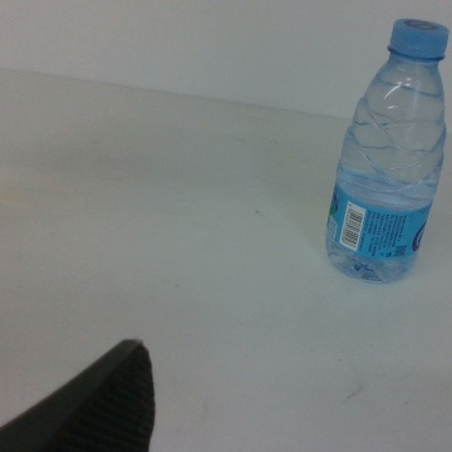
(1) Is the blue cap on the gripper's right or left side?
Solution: Right.
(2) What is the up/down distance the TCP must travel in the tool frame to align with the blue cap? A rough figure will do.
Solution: Up by 6 cm.
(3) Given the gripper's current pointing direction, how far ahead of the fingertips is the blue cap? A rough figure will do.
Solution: 22 cm.
